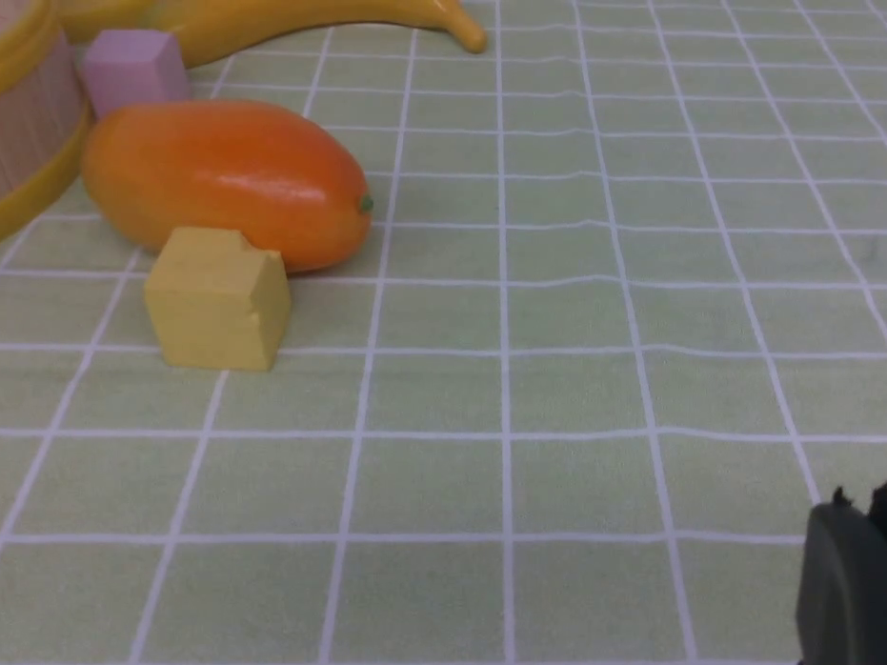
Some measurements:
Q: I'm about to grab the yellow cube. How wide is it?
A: 50mm.
